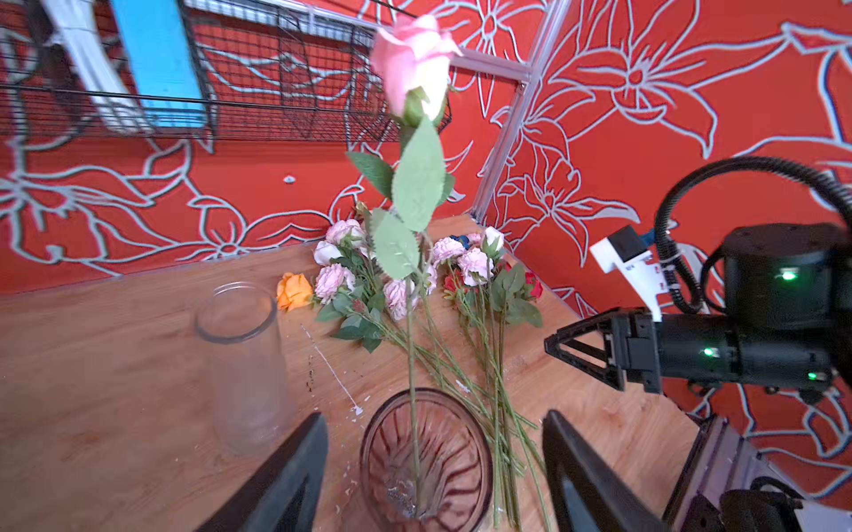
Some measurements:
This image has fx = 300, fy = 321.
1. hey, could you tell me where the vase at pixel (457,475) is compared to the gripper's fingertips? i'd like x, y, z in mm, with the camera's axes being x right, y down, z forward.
(20, 108, 136)
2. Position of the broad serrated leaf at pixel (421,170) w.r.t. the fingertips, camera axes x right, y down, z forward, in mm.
(-6, -103, 101)
